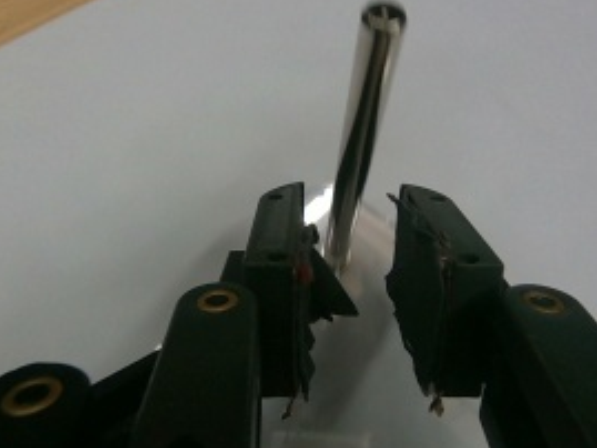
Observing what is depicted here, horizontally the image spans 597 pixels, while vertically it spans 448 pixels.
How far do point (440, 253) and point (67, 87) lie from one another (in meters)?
0.127

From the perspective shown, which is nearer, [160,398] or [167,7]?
[160,398]

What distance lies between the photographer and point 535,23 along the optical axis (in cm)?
17.1

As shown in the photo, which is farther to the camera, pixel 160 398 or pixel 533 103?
pixel 533 103

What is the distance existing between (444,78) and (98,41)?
0.115 meters

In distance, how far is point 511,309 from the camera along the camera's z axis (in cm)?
6.8

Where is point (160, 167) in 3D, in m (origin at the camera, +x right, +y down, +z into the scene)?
(-0.038, -0.016, 0.135)

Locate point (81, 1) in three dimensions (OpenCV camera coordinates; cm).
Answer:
(-9.0, -9.3, 19.8)

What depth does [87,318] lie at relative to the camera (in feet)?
0.374

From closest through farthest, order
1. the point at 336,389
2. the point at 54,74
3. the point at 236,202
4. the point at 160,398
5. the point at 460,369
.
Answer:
1. the point at 160,398
2. the point at 460,369
3. the point at 336,389
4. the point at 236,202
5. the point at 54,74

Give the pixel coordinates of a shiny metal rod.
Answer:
(367,112)

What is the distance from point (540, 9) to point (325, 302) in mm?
147

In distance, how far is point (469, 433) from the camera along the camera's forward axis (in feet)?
0.339

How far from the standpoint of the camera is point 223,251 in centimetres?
12.3

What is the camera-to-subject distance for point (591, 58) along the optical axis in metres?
0.162

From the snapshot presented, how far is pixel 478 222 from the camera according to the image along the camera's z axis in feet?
0.425

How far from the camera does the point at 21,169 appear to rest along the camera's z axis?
5.24 inches

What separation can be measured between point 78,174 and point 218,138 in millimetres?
40
